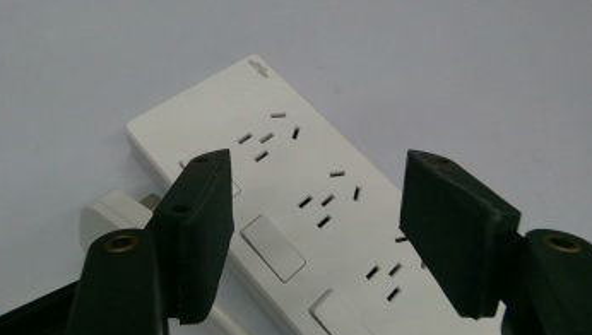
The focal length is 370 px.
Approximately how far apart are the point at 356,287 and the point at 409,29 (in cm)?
20.7

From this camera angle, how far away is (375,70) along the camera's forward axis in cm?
25.6

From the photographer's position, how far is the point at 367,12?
282 mm

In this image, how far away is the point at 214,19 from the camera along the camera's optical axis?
251mm

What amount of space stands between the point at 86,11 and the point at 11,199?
13.0 cm

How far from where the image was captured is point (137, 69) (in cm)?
22.2

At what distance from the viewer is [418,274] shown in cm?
16.6

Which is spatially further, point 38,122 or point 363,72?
point 363,72

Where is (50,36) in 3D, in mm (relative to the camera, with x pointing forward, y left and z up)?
(221, 147, 78)

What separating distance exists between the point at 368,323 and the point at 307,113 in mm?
107

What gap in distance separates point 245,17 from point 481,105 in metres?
0.174

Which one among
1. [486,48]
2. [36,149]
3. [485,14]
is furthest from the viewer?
[485,14]

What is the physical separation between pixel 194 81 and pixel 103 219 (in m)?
0.111

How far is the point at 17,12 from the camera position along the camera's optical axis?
0.224m

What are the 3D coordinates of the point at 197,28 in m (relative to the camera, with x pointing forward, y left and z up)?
(0.245, 0.065, 0.091)

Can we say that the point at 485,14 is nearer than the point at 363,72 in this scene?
No

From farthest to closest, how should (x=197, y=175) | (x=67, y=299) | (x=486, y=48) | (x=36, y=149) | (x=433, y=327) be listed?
(x=486, y=48)
(x=36, y=149)
(x=433, y=327)
(x=197, y=175)
(x=67, y=299)

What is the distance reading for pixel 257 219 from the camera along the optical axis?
0.165m

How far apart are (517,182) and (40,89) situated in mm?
287

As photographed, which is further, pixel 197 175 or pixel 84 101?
pixel 84 101

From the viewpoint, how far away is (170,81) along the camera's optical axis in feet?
0.729

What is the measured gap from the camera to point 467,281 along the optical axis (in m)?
0.084

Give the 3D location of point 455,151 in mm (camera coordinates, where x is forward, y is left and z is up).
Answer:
(235, -101, 10)
